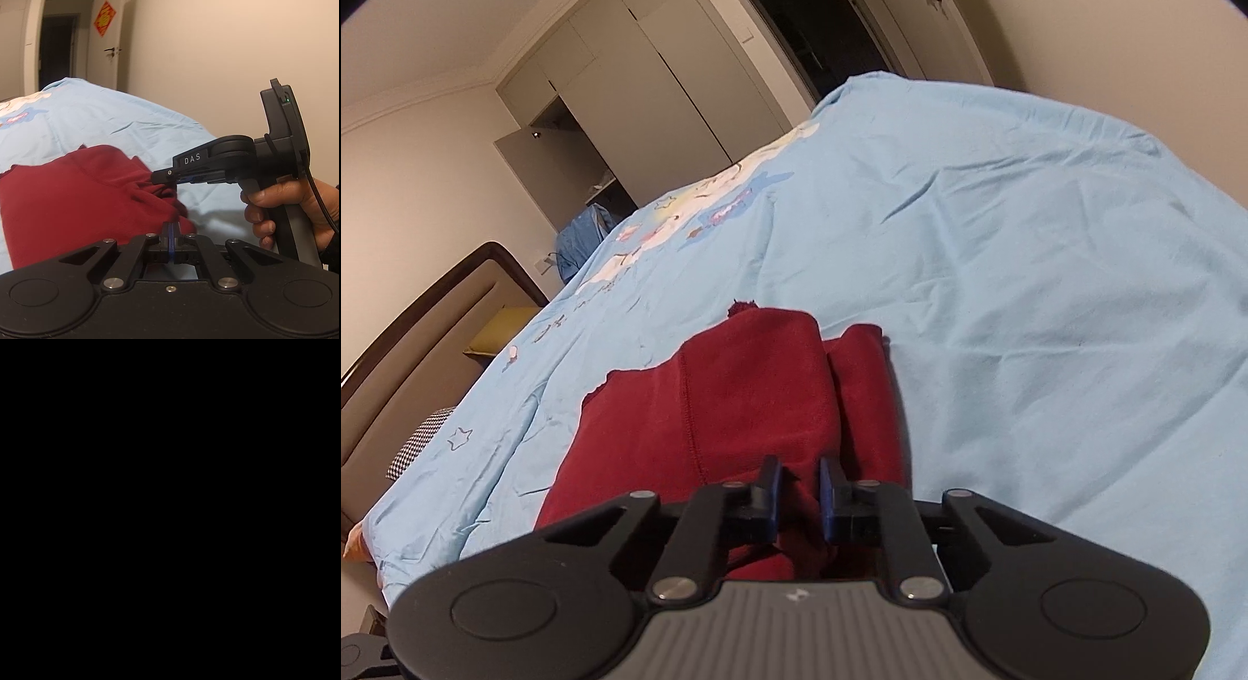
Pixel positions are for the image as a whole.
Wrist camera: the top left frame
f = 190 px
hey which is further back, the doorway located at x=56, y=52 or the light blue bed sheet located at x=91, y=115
That's the doorway.
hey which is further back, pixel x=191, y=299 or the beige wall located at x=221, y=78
That's the beige wall located at x=221, y=78.
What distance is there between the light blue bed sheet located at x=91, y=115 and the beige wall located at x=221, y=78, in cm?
About 118 centimetres apart.
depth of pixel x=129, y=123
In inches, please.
That's 22 inches.
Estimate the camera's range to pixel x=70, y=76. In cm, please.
Roughly 359 centimetres.
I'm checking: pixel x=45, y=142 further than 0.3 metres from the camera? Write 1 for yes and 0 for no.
1
